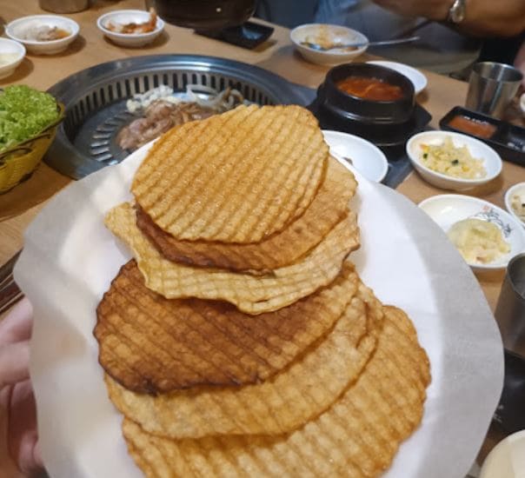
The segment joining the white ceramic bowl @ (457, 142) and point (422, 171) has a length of 9 centimeters.
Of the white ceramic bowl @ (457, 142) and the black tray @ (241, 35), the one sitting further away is the black tray.
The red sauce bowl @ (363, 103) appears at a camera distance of 98 centimeters.
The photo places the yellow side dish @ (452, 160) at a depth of 98 centimeters.
